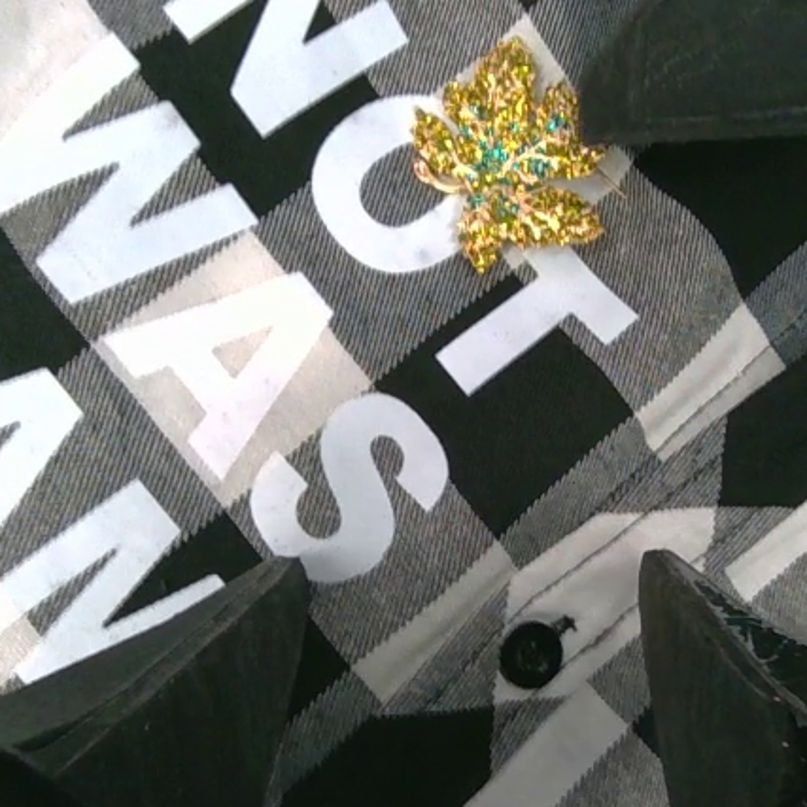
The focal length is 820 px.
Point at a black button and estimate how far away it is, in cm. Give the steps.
Position in the image: (533, 652)
Opposite edges: (531, 622), (531, 688)
Apparent size = 688 - 622 = 66 px
Actual size ~ 1.3 cm
Depth = focal length * actual size / apparent size = 820 * 1.3 / 66 = 16.2 cm
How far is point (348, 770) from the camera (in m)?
0.15
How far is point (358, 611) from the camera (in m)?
0.15
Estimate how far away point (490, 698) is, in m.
0.15
